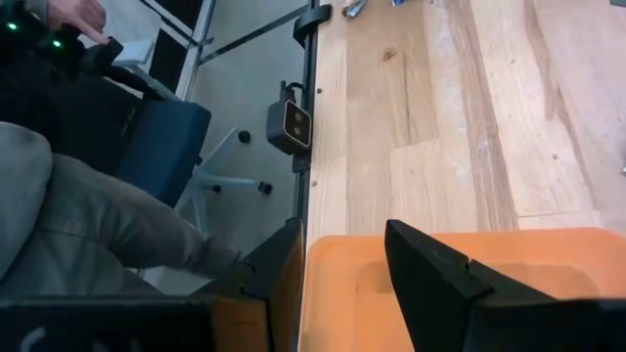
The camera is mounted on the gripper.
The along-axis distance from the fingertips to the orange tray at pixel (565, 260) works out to 8.1 cm.
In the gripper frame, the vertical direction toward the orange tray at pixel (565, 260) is down.
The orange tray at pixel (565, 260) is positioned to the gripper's right.
